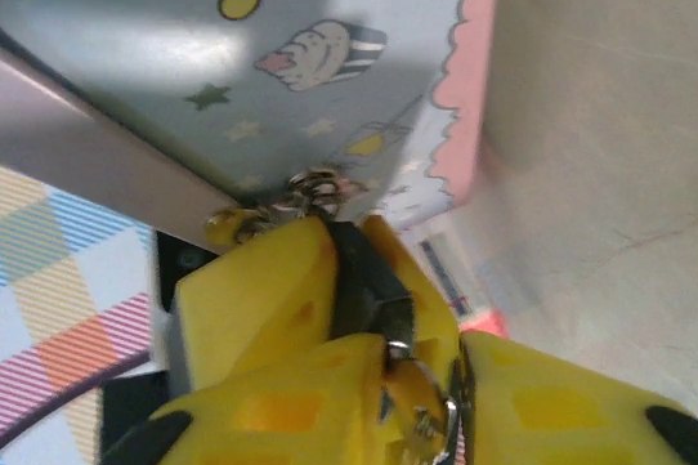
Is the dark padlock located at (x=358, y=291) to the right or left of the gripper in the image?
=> left
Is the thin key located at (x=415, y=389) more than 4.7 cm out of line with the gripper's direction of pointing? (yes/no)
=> No.
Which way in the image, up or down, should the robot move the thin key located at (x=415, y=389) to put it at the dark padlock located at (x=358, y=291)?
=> up
